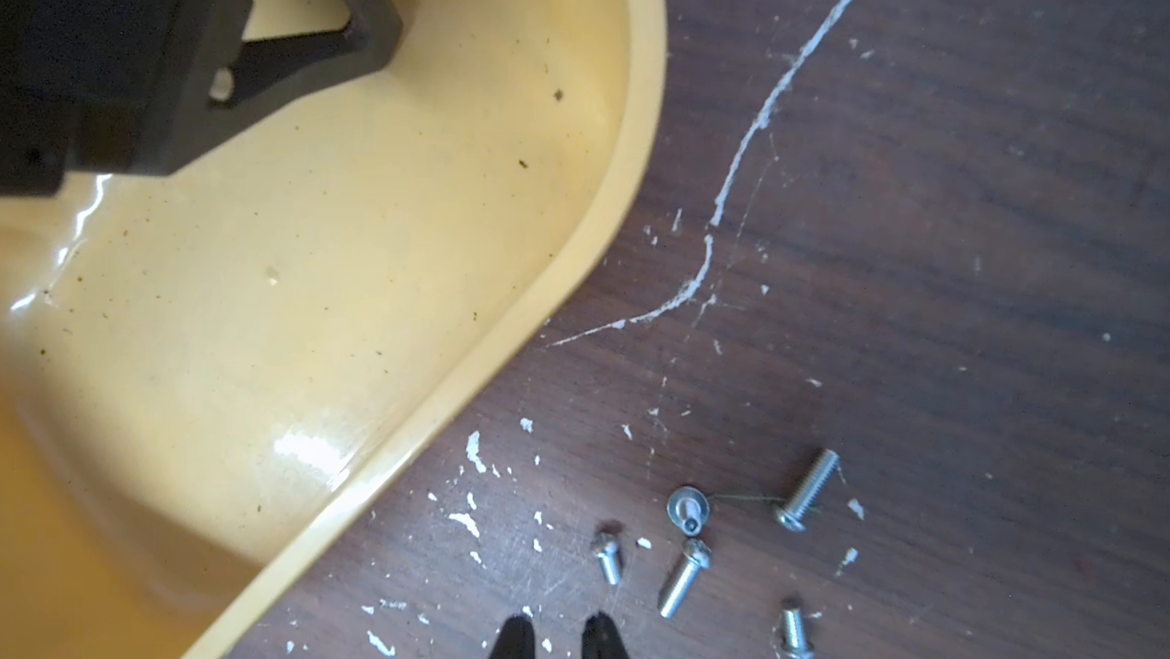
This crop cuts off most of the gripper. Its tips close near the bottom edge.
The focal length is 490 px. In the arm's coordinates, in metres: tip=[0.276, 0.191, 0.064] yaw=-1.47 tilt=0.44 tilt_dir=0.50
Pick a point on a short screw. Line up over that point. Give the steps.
Short screw: pixel (793, 622)
Going straight down, the gripper lands at: (584, 539)
Offset right in the image ≈ 0.061 m
Offset up in the image ≈ -0.017 m
Image right, in the arm's axes = (cos(yaw), sin(yaw)) = (cos(-1.47), sin(-1.47)) = (0.101, -0.995)
Image up, in the arm's axes = (-sin(yaw), cos(yaw)) = (0.995, 0.101)
Move = offset right × image right + offset up × image up = 0.061 × (0.101, -0.995) + (-0.017) × (0.995, 0.101) = (-0.011, -0.062) m
Target = tip + move = (0.276, 0.191) + (-0.011, -0.062) = (0.265, 0.129) m
Length of the move = √((-0.011)² + (-0.062)²) = 0.063 m
Lined up before moving (within 0.02 m)? 0.063 ≥ 0.02, so no
